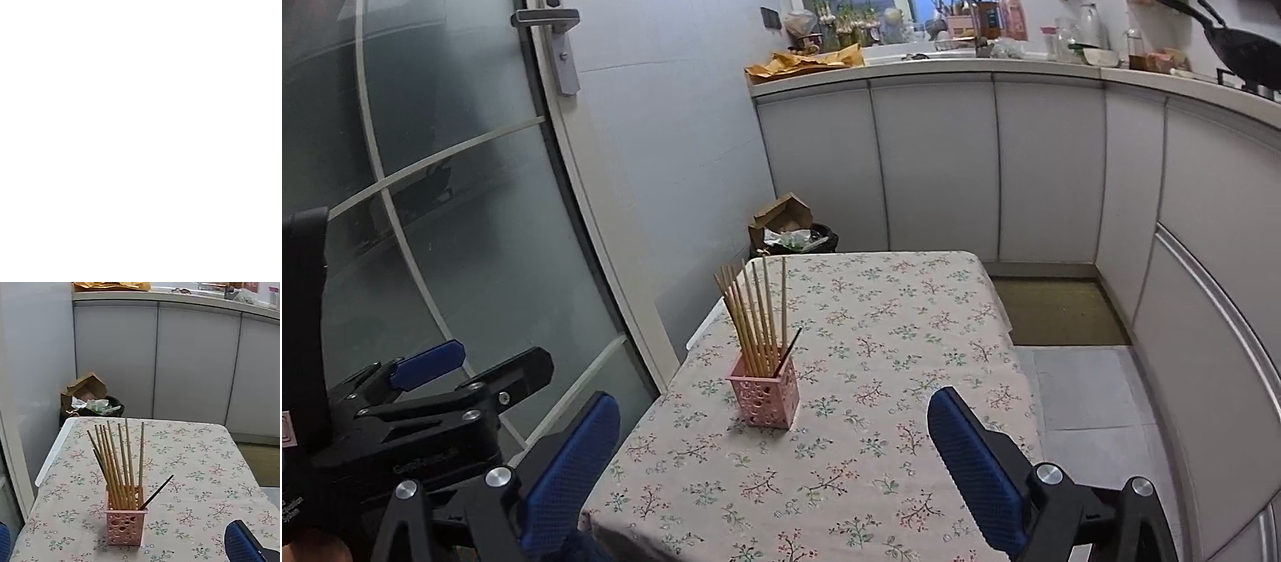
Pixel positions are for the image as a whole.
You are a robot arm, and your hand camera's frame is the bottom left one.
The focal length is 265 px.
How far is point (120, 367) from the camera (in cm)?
126.9
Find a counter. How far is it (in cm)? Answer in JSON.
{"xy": [205, 298], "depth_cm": 101.2}
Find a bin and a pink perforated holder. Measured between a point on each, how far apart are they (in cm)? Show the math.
Bin: at (93, 406), depth ≈ 105.2 cm
Pink perforated holder: at (124, 527), depth ≈ 48.2 cm
Difference across the image ≈ 33.9 cm
Depth difference = 105.2 − 48.2 = 57.0 cm
Total distance = √(difference across the image² + depth difference²) = √(33.9² + 57.0²) = 66.3 cm
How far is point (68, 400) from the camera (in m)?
1.122
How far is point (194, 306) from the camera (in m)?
1.056
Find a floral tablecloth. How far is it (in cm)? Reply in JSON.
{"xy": [205, 470], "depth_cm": 72.0}
